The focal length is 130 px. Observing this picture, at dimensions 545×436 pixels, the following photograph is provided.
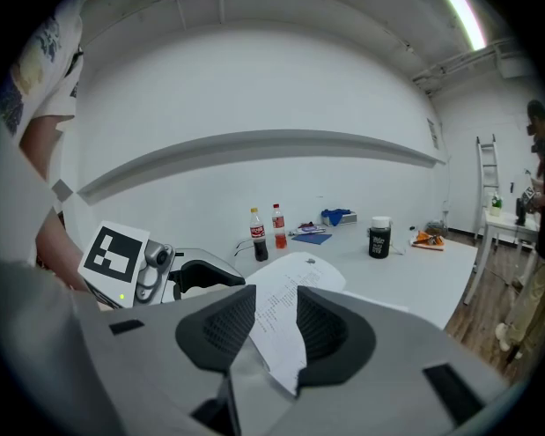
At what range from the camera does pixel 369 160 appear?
3.921 ft

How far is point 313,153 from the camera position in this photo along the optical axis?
1.077m

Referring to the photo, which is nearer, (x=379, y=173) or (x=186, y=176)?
(x=186, y=176)

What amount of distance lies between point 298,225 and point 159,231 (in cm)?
118.9

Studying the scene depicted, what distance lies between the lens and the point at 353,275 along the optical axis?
0.395 meters

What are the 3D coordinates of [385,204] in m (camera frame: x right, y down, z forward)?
(1.323, -0.162, 1.294)

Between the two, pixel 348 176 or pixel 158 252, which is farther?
pixel 348 176

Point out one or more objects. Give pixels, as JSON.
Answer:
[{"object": "curled printed page", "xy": [297, 278]}]

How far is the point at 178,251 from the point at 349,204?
4.482 ft

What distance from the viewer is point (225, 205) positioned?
99.8 centimetres

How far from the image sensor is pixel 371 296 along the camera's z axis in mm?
283

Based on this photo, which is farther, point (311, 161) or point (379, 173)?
point (379, 173)

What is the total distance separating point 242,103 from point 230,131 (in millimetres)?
247

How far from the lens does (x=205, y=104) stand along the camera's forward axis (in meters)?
0.725

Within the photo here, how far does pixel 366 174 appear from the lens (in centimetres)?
120.4

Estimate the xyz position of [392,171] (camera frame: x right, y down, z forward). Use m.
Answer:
(1.478, -0.585, 1.278)

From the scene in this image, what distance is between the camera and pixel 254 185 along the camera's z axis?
3.353 feet

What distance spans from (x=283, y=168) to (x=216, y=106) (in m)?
0.696
